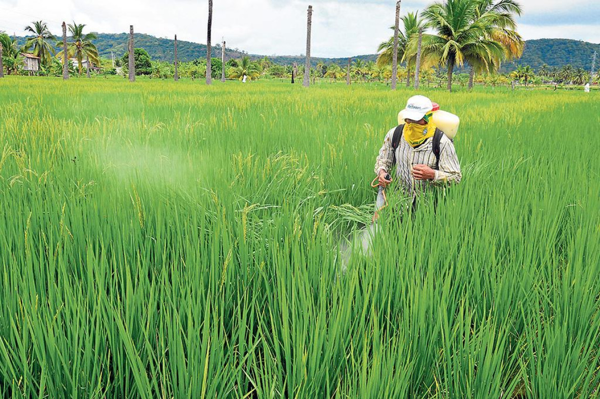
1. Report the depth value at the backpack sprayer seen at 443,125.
3.50 m
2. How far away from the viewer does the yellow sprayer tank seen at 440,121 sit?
3.49 m
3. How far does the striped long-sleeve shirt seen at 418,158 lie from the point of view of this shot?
3.35 m
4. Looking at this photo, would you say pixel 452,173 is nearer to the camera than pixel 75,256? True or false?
False
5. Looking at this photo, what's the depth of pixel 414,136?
3.33 m
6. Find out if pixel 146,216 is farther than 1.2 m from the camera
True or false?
True
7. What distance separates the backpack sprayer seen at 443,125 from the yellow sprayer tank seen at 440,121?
0.03 m
